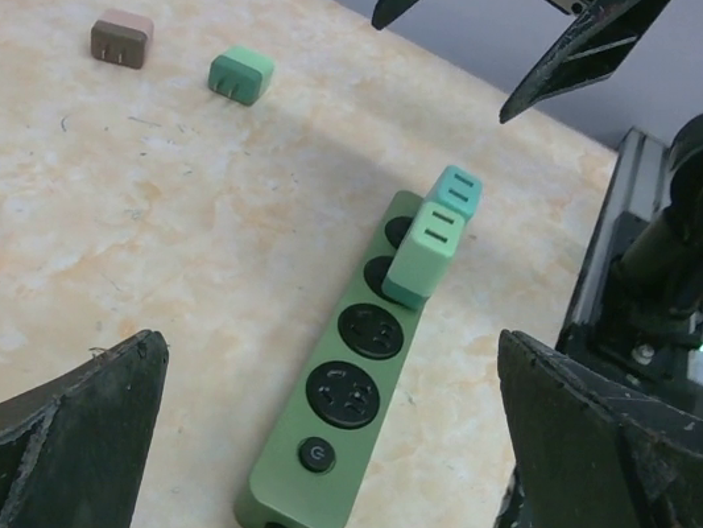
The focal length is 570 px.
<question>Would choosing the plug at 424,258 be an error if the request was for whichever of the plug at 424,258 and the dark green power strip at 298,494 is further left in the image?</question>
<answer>yes</answer>
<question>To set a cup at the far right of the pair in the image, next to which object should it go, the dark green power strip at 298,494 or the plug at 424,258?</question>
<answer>the plug</answer>
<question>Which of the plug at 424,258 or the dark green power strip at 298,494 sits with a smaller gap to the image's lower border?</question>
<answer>the dark green power strip</answer>
